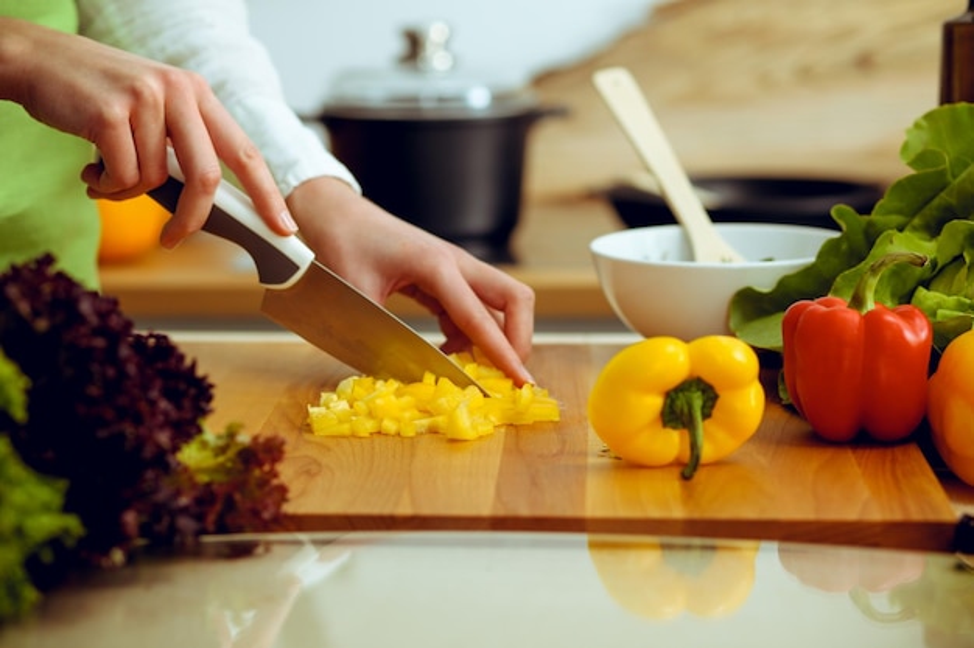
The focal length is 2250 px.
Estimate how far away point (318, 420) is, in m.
1.619
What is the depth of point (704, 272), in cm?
176.3
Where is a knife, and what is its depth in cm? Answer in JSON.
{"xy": [316, 296], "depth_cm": 167.4}
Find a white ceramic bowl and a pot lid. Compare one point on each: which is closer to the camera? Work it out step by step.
White ceramic bowl: pixel (693, 285), depth ~ 176.9 cm
Pot lid: pixel (425, 84), depth ~ 242.3 cm
Depths: 176.9 < 242.3
Closer: white ceramic bowl
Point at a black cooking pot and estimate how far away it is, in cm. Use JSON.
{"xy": [437, 145], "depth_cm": 238.1}
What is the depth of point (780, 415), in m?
1.658
